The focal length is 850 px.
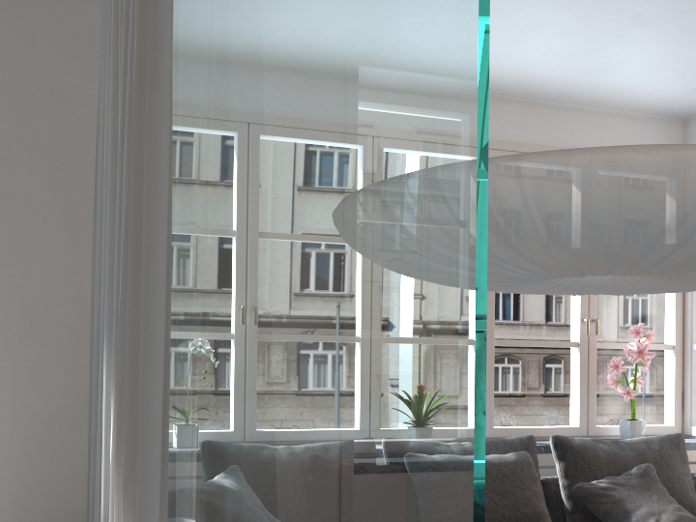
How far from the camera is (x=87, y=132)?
332 centimetres

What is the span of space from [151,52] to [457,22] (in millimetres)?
1139

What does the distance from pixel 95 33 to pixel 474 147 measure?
10.1 feet

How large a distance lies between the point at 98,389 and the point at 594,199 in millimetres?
1682

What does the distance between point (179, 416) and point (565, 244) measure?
0.92 meters

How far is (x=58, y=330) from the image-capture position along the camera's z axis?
3.19 m

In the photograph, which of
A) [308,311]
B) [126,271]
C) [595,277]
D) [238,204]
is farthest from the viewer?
[595,277]

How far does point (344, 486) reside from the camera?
801 mm

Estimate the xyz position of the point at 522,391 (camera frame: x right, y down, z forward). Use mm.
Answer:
(10754, 8050, 52173)

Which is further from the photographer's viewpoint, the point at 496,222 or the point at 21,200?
the point at 21,200

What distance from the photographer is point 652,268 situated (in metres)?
2.02

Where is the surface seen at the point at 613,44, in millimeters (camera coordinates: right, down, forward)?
(1281, -1034, 4285)

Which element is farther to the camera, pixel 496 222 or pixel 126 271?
pixel 496 222

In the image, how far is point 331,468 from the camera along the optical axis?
0.84 m

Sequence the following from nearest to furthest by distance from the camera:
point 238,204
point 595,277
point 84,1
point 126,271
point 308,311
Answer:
point 308,311
point 238,204
point 126,271
point 595,277
point 84,1

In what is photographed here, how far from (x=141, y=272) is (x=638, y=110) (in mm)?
4382

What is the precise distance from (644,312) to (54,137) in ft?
170

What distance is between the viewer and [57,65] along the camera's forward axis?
3.31 meters

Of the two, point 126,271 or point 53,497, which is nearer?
point 126,271

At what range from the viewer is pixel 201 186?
1647 millimetres

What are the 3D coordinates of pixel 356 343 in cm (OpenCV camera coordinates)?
(1, 8, 79)

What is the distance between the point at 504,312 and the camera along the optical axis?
175 feet

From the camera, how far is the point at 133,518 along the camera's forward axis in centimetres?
152
